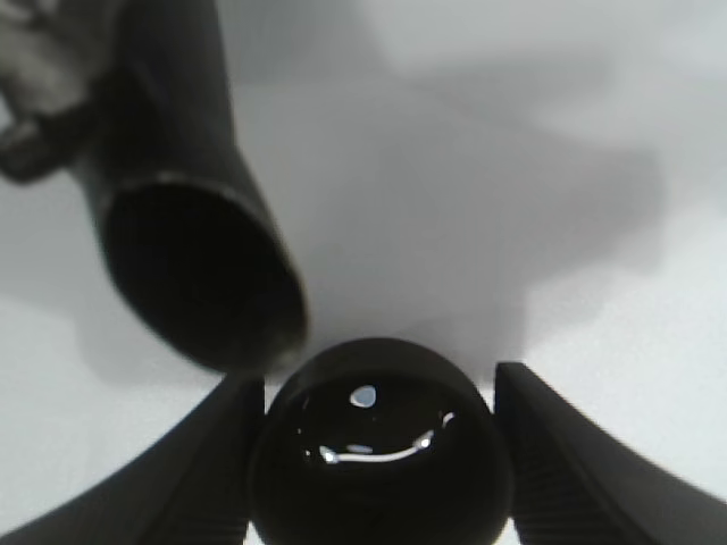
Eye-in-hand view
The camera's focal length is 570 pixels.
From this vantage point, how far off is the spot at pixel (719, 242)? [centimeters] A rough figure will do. Looks like 14 centimeters.
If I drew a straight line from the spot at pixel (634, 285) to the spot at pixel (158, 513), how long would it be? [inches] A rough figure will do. approx 5 inches
